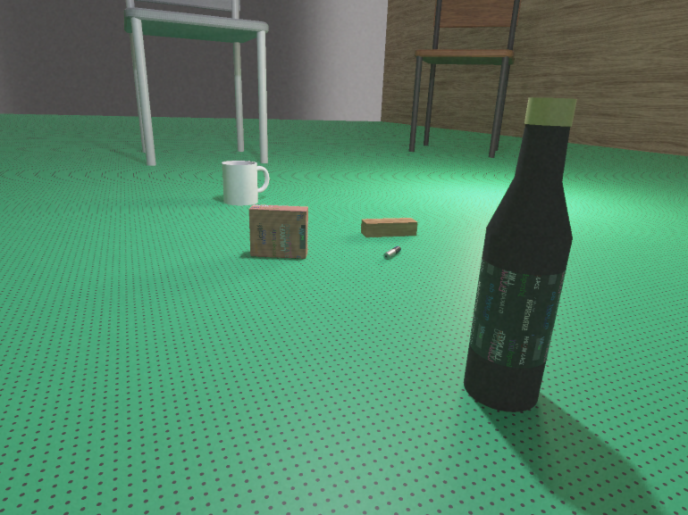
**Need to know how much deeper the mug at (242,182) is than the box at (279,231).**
31.2 cm.

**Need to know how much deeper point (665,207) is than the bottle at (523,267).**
82.5 cm.

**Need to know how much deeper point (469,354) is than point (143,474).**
8.7 cm.

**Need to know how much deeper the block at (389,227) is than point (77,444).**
48.8 cm.

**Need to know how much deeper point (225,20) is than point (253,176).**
45.0 cm.

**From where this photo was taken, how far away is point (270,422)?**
32.8 cm.

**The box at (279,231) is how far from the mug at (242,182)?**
35.8 cm.

